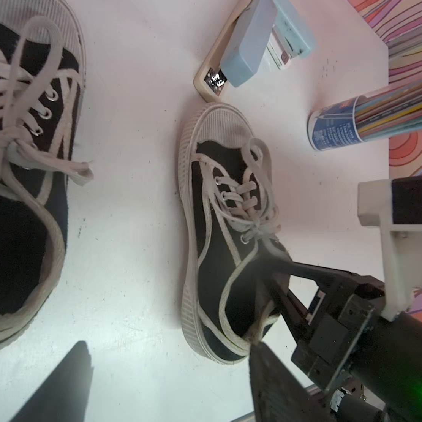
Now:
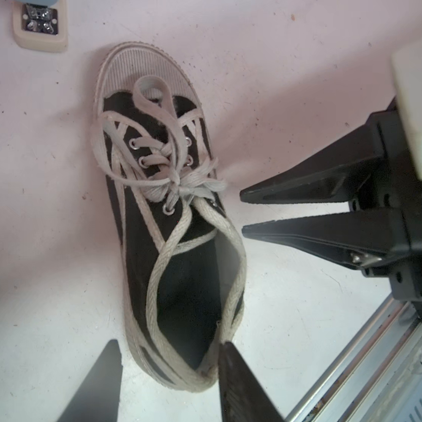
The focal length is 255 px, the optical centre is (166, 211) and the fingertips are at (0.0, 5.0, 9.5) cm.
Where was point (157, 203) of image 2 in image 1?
[237, 232]
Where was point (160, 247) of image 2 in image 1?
[237, 263]
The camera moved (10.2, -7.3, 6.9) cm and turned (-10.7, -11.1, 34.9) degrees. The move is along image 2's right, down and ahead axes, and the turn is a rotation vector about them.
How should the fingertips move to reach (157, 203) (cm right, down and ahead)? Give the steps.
Match in image 1: (237, 232)
Lens distortion: small
Without the rotation = (237, 232) rotated by (10.7, 11.1, -34.9) degrees = (277, 122)
Shift in x = 277 - 157 = 120 px
Pixels from centre = 277 - 166 = 111 px
Depth = (focal length * move right - pixels from centre * move ahead) / shift = (255 * 10.2 - 111 * 6.9) / 120 = (2601 - 765.9) / 120 = 1835.1 / 120 = 15.3 cm
Right of the camera = (x - centre x) * depth / focal length = (157 - 166) * 15.3 / 255 = -0.5 cm
Down from the camera = (y - centre y) * depth / focal length = (203 - 211) * 15.3 / 255 = -0.5 cm
From the fingertips = (right, down, depth) - fingertips = (-0.5, -0.5, 15.3) - (0.0, 5.0, 9.5) = (-0.5, -5.5, 5.8) cm
Between the fingers? no
